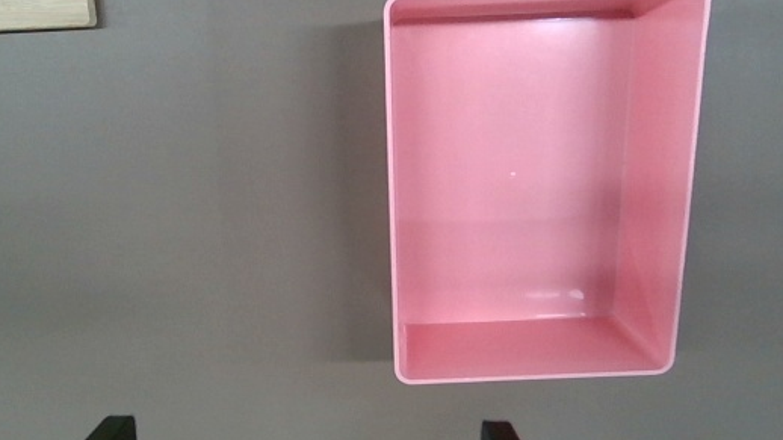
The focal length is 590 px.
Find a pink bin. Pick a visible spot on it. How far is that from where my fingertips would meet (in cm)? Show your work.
Where the fingertips would meet: pixel (314, 431), depth ≈ 16.4 cm
Pink bin: pixel (541, 103), depth ≈ 54.4 cm
Forward = object depth - fingertip depth = 54.4 - 16.4 = 38.0 cm
Right of the fingertips ≈ 18.7 cm
Down from the fingertips ≈ -16.7 cm
Distance = √(forward² + right² + down²) = √(38.0² + 18.7² + (-16.7)²) = 45.5 cm
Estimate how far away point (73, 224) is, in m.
0.58
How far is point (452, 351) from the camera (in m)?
0.55
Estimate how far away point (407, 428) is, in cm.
63.0
